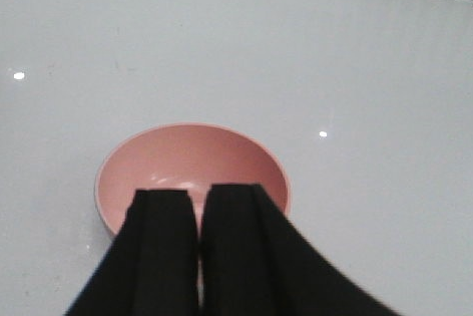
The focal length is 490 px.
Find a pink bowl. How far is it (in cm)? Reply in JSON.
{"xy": [177, 156], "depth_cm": 40.4}
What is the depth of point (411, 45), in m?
0.665
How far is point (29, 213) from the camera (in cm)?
39.2
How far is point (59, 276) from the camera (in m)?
0.345
